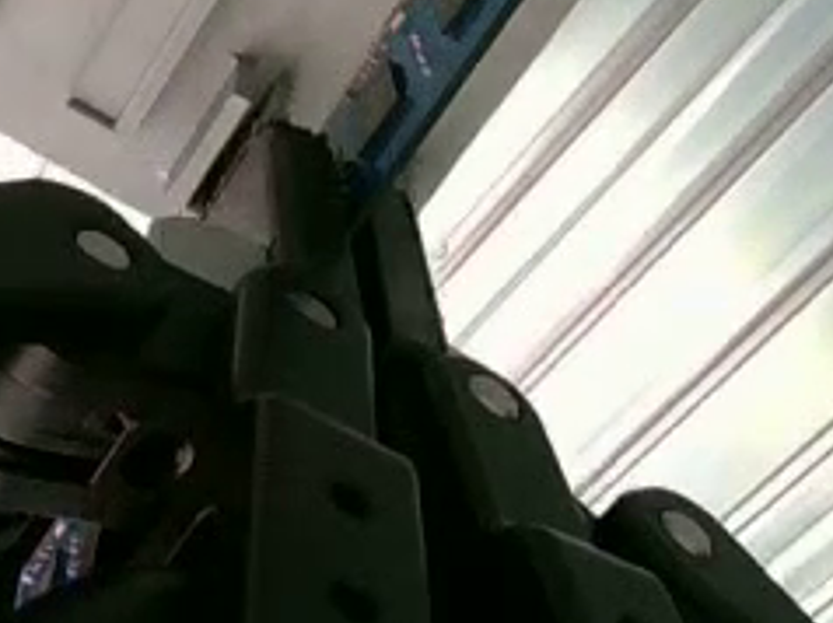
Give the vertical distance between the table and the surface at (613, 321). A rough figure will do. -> 0 cm
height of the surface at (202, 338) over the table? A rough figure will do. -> 22 cm
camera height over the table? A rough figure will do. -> 33 cm
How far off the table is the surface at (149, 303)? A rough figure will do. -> 22 cm
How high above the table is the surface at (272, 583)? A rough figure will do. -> 26 cm
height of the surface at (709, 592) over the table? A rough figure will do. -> 23 cm
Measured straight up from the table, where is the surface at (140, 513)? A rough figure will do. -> 24 cm
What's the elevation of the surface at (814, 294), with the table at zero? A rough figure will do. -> 0 cm
